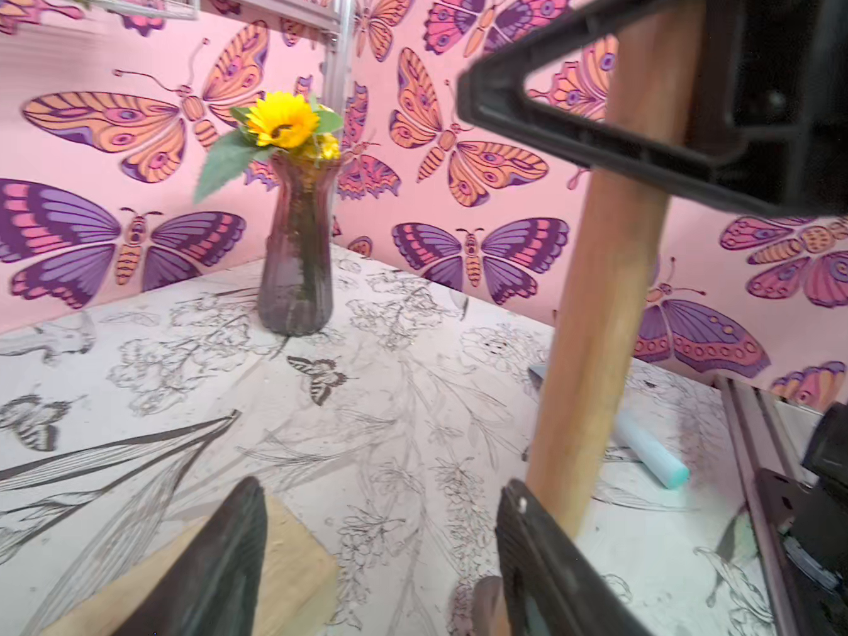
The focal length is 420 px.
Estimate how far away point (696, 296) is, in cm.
61.2
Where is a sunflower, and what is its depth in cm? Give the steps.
Pixel: (284, 121)
Endpoints: (257, 138), (307, 102)
Apparent size = sqrt((307 - 257)^2 + (138 - 102)^2) = 62 px
Real size: about 6.7 cm
Depth = focal length * real size / apparent size = 420 * 6.7 / 62 = 45.4 cm
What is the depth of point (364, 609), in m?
0.270
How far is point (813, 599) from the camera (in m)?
0.314
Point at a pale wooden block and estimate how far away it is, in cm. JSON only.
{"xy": [297, 595], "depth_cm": 23.5}
